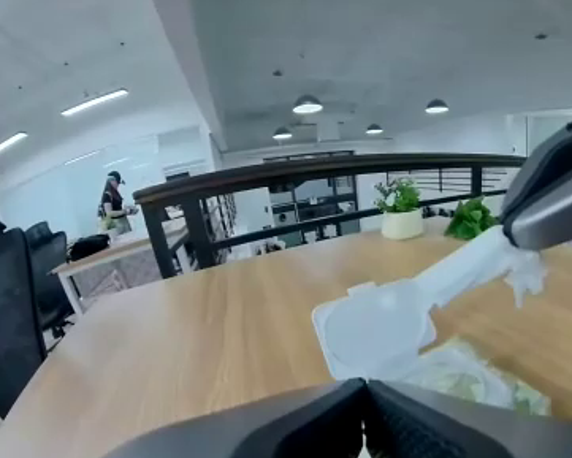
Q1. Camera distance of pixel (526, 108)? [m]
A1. Approx. 3.167 m.

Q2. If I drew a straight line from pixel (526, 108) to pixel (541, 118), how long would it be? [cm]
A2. Approx. 40.3 cm.

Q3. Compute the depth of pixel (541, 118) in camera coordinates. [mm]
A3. Approx. 3049 mm.

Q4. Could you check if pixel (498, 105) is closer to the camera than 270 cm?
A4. No.

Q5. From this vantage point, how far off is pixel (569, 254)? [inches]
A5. Approx. 11.8 in.

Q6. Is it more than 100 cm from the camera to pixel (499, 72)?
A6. Yes.

